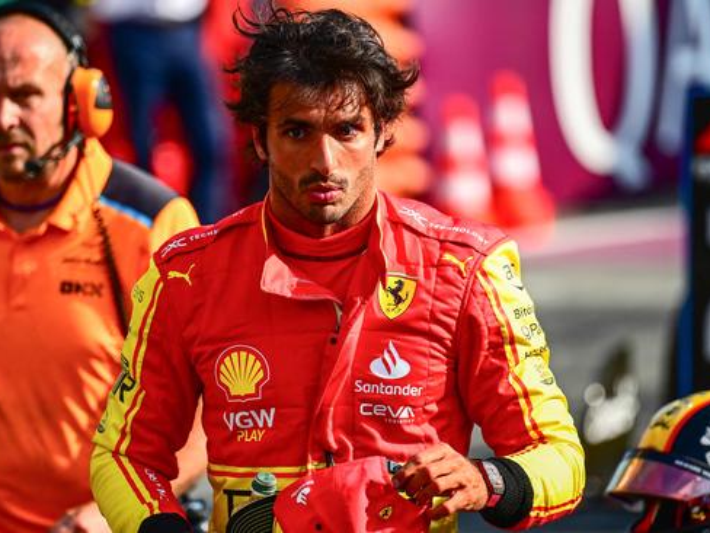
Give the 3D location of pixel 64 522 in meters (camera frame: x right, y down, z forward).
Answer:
(-0.73, 0.64, 10.92)

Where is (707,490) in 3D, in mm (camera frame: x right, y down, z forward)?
(857, 542, 10612)

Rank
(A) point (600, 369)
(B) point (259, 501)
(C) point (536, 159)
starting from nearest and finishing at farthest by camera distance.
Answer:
(B) point (259, 501), (A) point (600, 369), (C) point (536, 159)

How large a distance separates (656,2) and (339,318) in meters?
27.6

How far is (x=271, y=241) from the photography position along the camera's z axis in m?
9.27

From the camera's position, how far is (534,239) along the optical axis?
116ft

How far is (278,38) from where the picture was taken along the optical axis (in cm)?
913

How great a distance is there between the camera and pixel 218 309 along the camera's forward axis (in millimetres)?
9218

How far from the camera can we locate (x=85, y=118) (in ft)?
39.4

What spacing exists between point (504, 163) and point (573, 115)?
4.04 ft

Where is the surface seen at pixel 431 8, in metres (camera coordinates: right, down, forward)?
(0.61, -2.06, 34.85)

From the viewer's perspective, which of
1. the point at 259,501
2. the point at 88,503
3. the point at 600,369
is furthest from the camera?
the point at 600,369

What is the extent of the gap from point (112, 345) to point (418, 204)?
2.29 metres

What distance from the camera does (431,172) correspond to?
35.1m

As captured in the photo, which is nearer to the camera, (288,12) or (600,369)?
(288,12)

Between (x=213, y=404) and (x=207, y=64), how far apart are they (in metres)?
19.5

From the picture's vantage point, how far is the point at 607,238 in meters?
36.2

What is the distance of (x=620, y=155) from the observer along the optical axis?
38.0 meters

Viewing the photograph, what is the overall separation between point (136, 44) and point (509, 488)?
64.9 ft

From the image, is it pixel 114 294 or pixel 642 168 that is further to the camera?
pixel 642 168

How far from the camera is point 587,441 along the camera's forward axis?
18.4m

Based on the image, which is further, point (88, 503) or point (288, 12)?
point (88, 503)

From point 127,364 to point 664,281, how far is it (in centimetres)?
2303
